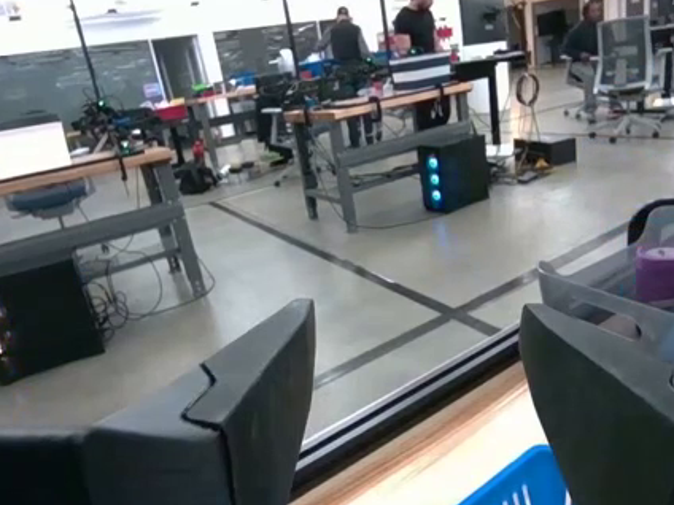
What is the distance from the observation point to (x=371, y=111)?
2.977 metres

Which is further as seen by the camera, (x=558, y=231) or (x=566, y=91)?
(x=566, y=91)

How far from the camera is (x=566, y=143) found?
3.757m

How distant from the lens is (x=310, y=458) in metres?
0.340

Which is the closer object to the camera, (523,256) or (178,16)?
(523,256)

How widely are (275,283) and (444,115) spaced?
174.3cm

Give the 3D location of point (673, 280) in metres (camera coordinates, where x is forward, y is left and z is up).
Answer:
(0.414, -0.284, -0.024)

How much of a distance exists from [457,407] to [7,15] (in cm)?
443.3

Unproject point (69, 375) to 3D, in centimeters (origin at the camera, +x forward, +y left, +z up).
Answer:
(234.7, 117.2, -54.1)

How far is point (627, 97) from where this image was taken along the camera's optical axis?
12.946 feet

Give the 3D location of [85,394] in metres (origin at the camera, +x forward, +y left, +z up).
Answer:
(2.163, 1.017, -0.577)

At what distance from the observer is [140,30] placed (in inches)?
169.95

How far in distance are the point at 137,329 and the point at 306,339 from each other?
2764 mm

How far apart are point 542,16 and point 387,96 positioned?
235.9cm

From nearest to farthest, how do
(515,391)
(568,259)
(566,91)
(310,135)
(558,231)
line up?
(515,391), (568,259), (558,231), (310,135), (566,91)

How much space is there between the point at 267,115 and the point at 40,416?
3193 mm

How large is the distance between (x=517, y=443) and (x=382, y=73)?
3.328 m

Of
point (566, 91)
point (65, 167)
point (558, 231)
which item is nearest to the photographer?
point (65, 167)

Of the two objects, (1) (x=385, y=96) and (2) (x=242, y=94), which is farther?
(2) (x=242, y=94)

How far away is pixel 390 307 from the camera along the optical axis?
2382mm

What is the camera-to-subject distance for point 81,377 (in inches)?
90.94

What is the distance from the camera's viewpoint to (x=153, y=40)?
433.0cm

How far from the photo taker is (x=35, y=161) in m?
2.297
